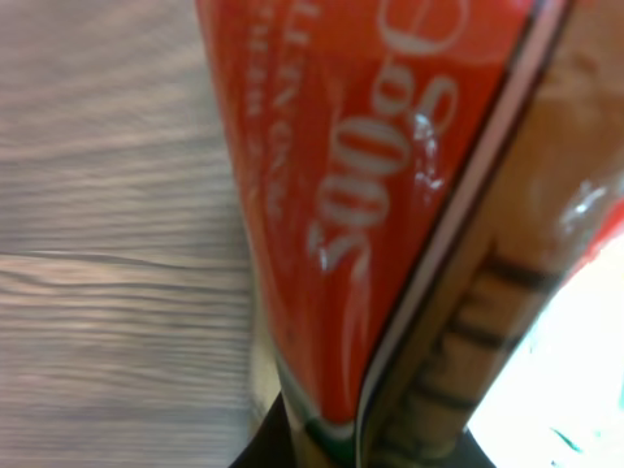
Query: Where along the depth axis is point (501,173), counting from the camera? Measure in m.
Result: 0.160
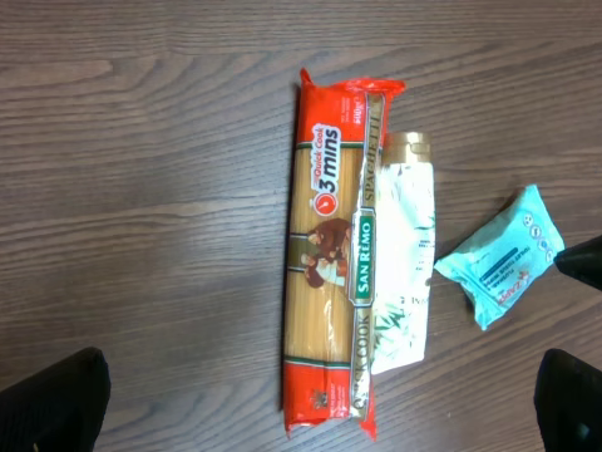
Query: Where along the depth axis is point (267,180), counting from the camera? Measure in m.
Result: 0.362
